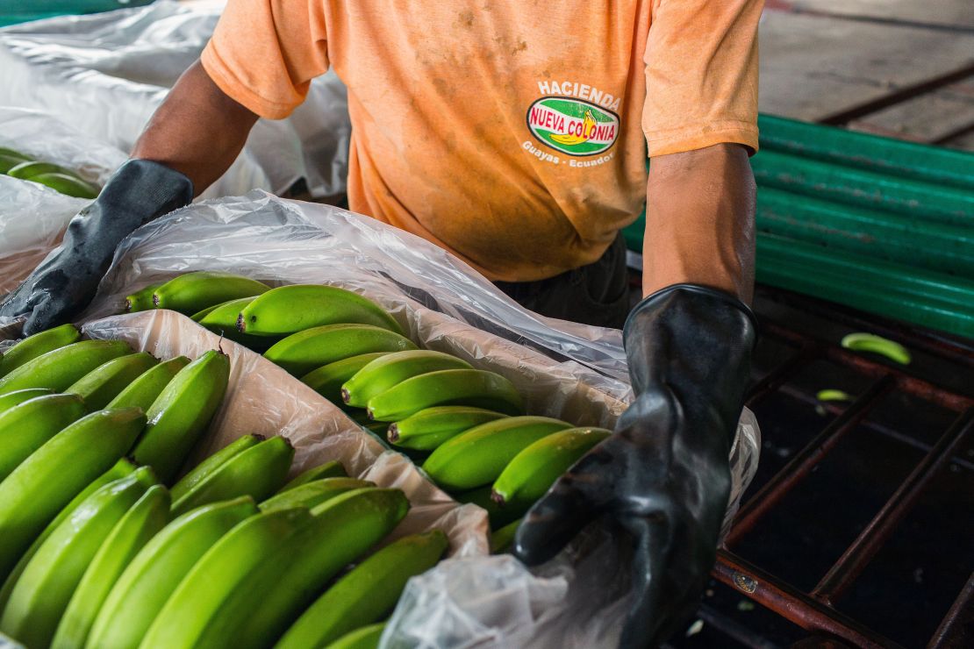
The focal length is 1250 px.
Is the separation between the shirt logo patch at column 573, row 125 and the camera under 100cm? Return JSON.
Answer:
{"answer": false}
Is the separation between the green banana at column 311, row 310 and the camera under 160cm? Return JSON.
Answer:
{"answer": true}
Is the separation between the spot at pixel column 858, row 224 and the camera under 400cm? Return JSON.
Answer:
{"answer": true}
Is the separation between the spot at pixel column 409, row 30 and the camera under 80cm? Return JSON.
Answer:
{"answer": false}
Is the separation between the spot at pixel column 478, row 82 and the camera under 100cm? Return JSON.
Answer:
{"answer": false}
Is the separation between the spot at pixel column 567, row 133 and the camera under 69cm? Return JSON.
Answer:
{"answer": false}
